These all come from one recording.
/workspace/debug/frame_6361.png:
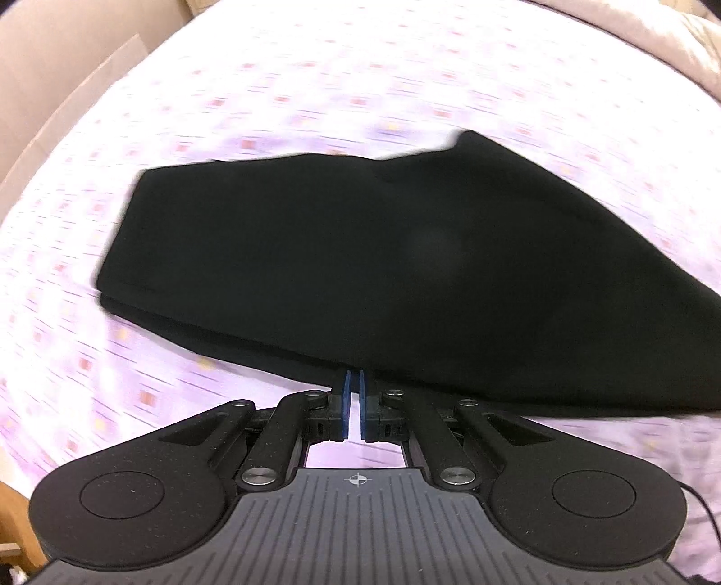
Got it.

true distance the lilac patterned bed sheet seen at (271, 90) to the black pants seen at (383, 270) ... 24.8 cm.
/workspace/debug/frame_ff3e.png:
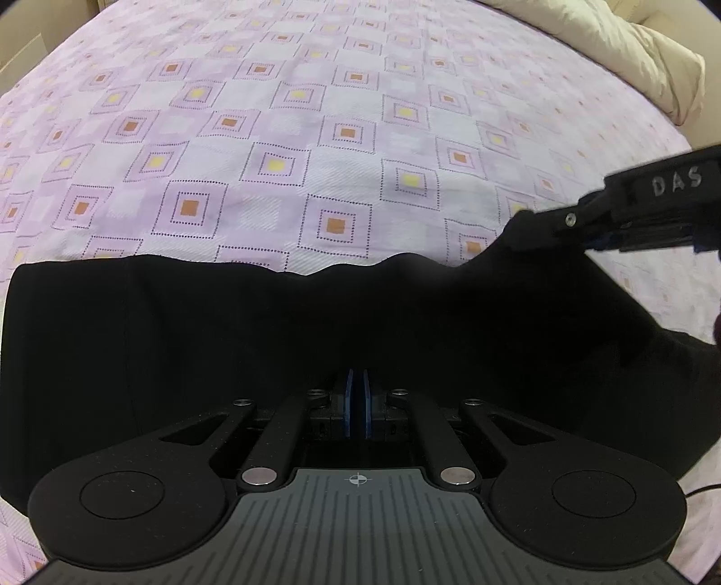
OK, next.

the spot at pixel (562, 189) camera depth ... 24.2 cm.
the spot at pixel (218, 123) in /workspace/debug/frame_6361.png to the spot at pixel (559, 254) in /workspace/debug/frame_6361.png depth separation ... 8.4 cm.
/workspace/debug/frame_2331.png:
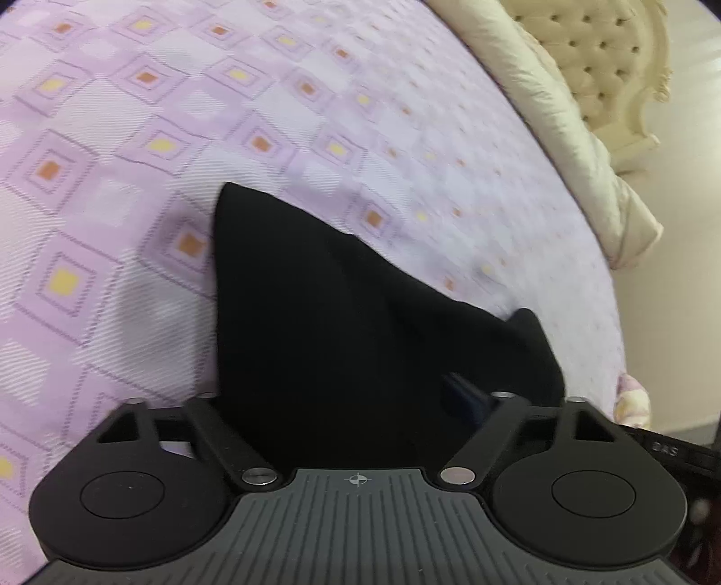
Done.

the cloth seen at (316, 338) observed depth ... 13.5 cm.
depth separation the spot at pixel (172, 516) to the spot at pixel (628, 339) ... 115.8 cm.
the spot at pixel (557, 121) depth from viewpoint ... 70.8 cm.
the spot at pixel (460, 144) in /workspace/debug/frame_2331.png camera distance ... 36.3 cm.
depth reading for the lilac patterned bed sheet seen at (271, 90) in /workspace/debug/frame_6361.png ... 29.5 cm.
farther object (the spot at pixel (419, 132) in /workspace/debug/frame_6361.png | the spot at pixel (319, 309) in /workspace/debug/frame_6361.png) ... The spot at pixel (419, 132) in /workspace/debug/frame_6361.png.
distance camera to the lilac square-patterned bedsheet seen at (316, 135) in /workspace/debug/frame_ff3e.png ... 20.3 cm.
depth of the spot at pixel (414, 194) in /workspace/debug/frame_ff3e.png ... 19.8 cm.
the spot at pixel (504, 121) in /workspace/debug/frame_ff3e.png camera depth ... 26.1 cm.
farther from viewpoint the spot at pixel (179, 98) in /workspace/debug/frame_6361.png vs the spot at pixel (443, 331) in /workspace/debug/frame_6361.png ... The spot at pixel (179, 98) in /workspace/debug/frame_6361.png.
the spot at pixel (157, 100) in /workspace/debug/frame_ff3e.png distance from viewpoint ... 19.6 cm.
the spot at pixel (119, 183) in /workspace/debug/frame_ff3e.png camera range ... 16.3 cm.
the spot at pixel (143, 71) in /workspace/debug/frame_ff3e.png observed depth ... 21.0 cm.
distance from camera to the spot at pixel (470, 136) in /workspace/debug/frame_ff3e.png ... 23.7 cm.
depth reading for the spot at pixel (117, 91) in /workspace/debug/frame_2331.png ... 11.9 cm.
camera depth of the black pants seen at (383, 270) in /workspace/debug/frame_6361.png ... 19.6 cm.
